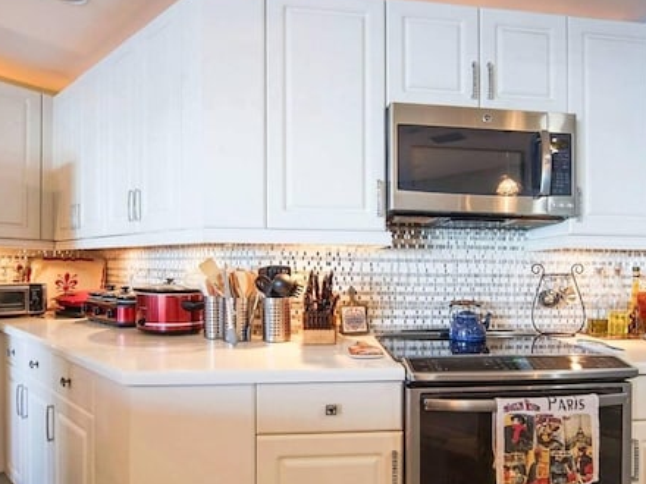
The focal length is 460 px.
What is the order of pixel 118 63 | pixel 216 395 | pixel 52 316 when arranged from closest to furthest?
pixel 216 395 → pixel 118 63 → pixel 52 316

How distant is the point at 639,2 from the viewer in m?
1.97

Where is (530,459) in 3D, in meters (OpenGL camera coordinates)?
(0.66, -0.70, -1.40)

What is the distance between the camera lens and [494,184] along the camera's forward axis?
175 centimetres

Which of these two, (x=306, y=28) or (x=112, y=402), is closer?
(x=112, y=402)

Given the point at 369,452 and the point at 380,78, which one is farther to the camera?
the point at 380,78

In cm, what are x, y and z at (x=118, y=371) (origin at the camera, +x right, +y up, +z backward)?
(-60, -38, -138)

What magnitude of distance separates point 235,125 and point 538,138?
1.15 m

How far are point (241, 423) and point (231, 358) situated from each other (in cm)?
23

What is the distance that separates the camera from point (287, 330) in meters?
1.86

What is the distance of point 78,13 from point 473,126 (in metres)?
1.83

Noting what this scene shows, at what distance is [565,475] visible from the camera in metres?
1.40

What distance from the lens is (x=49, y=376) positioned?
1.86 meters

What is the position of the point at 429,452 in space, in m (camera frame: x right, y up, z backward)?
(0.34, -0.67, -1.40)

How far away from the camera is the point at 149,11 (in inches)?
87.6

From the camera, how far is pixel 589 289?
2.13 metres

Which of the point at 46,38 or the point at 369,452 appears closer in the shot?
the point at 369,452

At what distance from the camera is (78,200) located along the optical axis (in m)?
2.50

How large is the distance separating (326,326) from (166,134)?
3.23 ft

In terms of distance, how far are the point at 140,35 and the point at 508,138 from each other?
1.57 m

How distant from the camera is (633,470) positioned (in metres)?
1.45

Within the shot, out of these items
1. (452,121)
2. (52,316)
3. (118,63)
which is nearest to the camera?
(452,121)

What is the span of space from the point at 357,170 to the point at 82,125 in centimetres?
153
